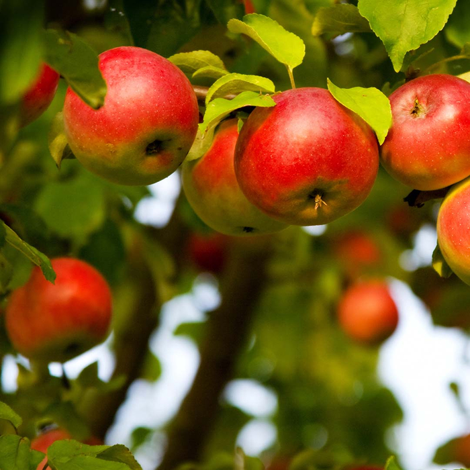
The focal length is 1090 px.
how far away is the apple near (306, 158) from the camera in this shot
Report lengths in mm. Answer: 572mm.
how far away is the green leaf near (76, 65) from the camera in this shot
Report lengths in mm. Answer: 523mm.
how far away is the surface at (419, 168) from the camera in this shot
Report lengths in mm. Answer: 590mm.
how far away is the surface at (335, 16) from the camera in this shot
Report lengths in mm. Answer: 649mm.
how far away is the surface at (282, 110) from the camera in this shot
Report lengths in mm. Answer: 578mm.
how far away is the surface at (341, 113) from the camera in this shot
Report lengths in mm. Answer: 580mm.
